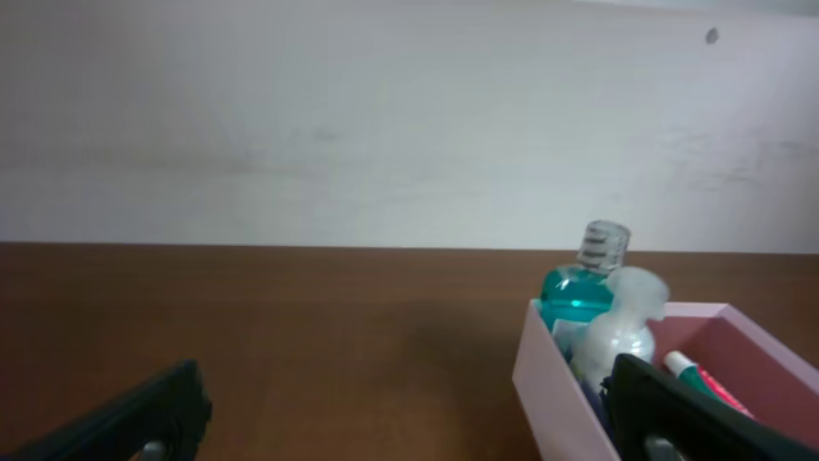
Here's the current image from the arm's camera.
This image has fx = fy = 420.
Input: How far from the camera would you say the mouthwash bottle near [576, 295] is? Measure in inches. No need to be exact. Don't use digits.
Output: Thirteen inches
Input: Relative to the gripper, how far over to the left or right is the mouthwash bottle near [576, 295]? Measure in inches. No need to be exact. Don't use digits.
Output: Five inches right
